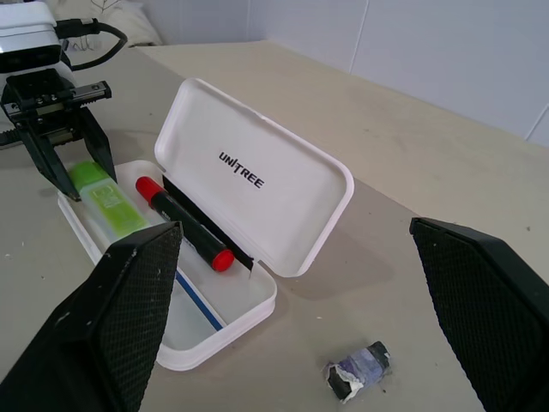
pixel (39, 263) camera range: 243 mm.
pixel (388, 164) z distance from camera: 451 mm.
farther of pixel (106, 312) and pixel (214, 148): Pixel (214, 148).
pixel (310, 338) z-depth: 224 mm.
depth to pixel (310, 252): 213 mm.
pixel (536, 223) camera distance: 375 mm.
pixel (310, 338) → pixel (310, 252) length: 60 mm.
line length pixel (39, 263) to pixel (536, 223): 488 mm.
